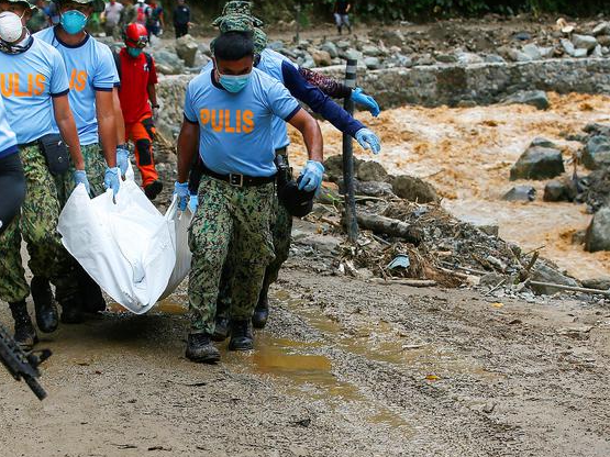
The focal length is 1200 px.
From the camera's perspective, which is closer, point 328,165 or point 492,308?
point 492,308

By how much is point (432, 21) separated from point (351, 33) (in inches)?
186

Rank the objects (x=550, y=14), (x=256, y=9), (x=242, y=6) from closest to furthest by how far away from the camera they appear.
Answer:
1. (x=242, y=6)
2. (x=256, y=9)
3. (x=550, y=14)

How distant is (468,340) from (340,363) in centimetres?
98

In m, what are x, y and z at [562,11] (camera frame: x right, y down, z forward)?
(8.55, -7.23, 40.71)

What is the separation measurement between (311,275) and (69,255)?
8.58ft

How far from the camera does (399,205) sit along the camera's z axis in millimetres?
12650

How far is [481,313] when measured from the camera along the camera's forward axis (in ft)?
27.3

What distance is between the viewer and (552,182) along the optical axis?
17562 millimetres

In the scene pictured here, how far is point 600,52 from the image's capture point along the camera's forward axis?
29.4 meters

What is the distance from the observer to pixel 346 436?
5594 mm

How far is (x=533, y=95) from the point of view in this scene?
25302 millimetres

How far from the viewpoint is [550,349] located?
23.8 feet

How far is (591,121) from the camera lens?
2325cm

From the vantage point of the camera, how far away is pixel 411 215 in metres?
12.2

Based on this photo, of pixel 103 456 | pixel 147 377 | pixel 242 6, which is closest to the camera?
pixel 103 456

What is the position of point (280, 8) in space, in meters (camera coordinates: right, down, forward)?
(-0.70, -6.29, 34.31)

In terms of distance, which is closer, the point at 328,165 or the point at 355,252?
the point at 355,252

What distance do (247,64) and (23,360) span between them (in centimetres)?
359

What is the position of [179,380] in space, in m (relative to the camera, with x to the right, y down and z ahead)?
(-0.68, 0.83, 6.44)

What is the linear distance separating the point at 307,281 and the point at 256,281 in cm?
219

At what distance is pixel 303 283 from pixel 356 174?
552 centimetres

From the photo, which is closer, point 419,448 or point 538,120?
point 419,448
